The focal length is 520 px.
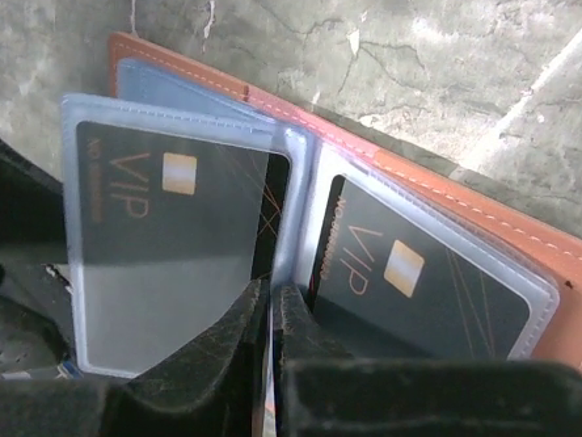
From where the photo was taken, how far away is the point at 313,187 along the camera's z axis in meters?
0.127

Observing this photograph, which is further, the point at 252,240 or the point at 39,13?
the point at 39,13

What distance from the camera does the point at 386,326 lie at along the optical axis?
118 mm

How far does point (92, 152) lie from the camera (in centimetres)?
13.1

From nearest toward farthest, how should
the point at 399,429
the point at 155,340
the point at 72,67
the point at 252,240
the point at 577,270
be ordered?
1. the point at 399,429
2. the point at 577,270
3. the point at 252,240
4. the point at 155,340
5. the point at 72,67

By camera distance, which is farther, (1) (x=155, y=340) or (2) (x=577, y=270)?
(1) (x=155, y=340)

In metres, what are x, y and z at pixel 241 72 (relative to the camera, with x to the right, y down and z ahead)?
(-0.013, -0.039, 0.141)

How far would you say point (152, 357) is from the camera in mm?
160

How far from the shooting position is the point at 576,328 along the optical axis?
9.6 centimetres

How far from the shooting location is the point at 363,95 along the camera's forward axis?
0.386 feet

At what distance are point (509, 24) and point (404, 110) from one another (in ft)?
0.088

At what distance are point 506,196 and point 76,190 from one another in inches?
4.21

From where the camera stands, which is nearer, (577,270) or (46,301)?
(577,270)

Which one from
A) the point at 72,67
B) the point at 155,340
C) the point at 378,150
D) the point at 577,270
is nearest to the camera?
the point at 577,270

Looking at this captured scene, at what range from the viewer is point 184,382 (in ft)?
0.252

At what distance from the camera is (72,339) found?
0.287m

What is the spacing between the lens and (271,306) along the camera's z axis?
0.127 m

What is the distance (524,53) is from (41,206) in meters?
0.132

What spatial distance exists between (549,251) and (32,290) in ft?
0.972

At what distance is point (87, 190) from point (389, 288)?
83mm

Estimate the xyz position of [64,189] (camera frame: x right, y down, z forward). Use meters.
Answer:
(-0.061, -0.008, 0.139)

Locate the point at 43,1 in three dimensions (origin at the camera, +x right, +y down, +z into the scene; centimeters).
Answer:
(-9.5, -8.3, 19.9)
